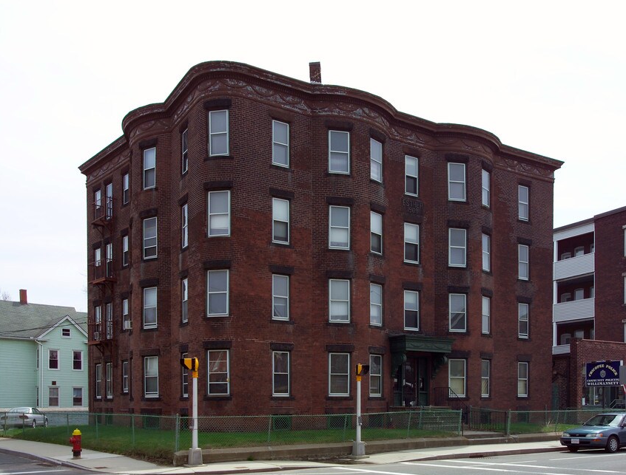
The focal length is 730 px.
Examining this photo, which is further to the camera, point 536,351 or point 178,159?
point 536,351

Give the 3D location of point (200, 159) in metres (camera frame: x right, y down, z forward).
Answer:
(-4.50, -3.15, 29.34)

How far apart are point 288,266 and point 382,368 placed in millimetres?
6330

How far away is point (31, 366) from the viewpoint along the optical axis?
61.2 m

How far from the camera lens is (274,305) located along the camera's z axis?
2936 cm

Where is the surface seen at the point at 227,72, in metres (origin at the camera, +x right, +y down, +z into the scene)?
(-3.37, -6.54, 28.87)

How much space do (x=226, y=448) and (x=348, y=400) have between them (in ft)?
28.7

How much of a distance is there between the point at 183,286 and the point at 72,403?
120 feet

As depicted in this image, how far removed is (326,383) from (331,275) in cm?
447

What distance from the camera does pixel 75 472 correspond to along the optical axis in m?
20.1

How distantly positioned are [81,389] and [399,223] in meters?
40.5

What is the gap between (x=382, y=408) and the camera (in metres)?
31.1

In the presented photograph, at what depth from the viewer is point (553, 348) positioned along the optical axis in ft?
178

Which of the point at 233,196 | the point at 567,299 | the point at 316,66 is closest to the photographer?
the point at 233,196

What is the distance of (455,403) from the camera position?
3312 cm

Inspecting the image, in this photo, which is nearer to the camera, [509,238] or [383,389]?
[383,389]

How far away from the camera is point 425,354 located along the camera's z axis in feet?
108

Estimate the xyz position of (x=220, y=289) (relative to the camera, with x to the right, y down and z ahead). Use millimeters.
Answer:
(-3628, 2053, 28496)

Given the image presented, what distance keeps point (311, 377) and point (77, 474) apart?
11972 millimetres

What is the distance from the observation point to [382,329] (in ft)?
104

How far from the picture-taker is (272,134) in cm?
3001

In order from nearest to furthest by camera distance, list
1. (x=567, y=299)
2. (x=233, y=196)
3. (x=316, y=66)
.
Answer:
(x=233, y=196) → (x=316, y=66) → (x=567, y=299)
